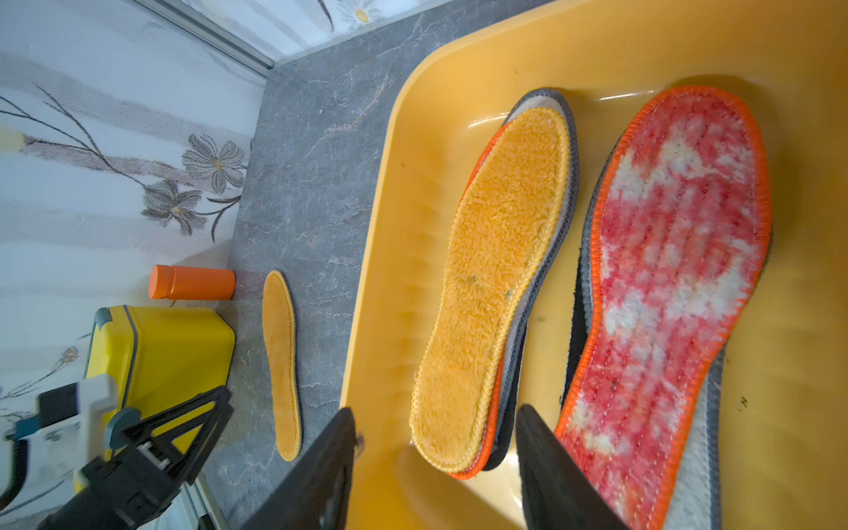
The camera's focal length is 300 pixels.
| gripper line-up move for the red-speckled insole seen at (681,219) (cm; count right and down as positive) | 13.2, -3.4 |
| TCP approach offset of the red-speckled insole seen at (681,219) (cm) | 8.8 |
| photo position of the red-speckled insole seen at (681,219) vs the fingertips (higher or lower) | higher |
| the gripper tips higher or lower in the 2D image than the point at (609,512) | higher |
